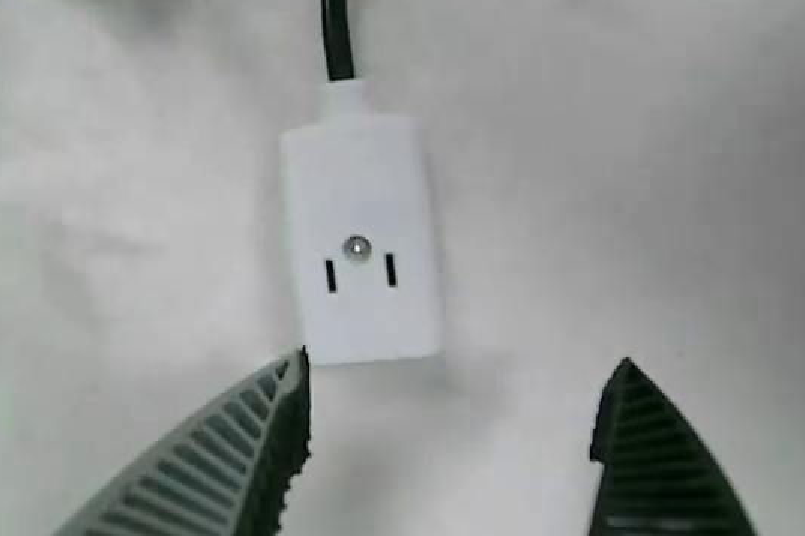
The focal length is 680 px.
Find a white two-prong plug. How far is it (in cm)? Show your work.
Location: (355, 177)
Opposite edges: (346, 82), (374, 361)
Apparent size = √((374 − 346)² + (361 − 82)²) = 280 px
True size ≈ 6.1 cm
Distance = focal length × true size / apparent size = 680 × 6.1 / 280 = 14.8 cm
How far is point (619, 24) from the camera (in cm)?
13.5
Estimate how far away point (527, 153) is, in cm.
14.2
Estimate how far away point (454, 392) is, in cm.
15.6
